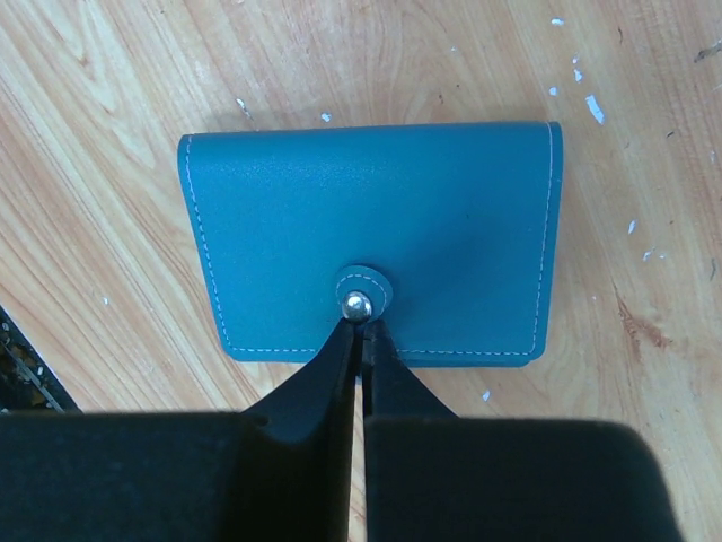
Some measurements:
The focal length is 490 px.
Where along the depth axis is point (10, 25), counting from the camera?
A) 14.8 centimetres
B) 30.6 centimetres
C) 21.2 centimetres
D) 44.0 centimetres
-> A
How far off is point (219, 355) from whoever took this picture?
A) 5.0 centimetres
B) 17.8 centimetres
C) 9.4 centimetres
D) 2.7 centimetres
-> B
Would you say point (172, 356) sits under 40 centimetres away from the camera?
A) No
B) Yes
-> B
When you look at this picture and think about how far things are from the camera, which would you say is nearer, point (632, 382) or point (271, 227)?
A) point (271, 227)
B) point (632, 382)
-> A
How far is point (475, 252) from me, looking through this camera?
A) 24.5 centimetres
B) 13.3 centimetres
-> B
What's the length of the vector from point (219, 355) to point (632, 382)?
A) 9.8 centimetres
B) 21.9 centimetres
C) 14.6 centimetres
D) 32.8 centimetres
-> C
Length of the straight line joining point (10, 25) and point (475, 252)?
A) 7.7 centimetres
B) 30.4 centimetres
C) 15.3 centimetres
D) 60.4 centimetres
-> C
I want to know how far point (283, 356) is from the camera.
A) 30.6 centimetres
B) 21.8 centimetres
C) 15.5 centimetres
D) 11.0 centimetres
-> C
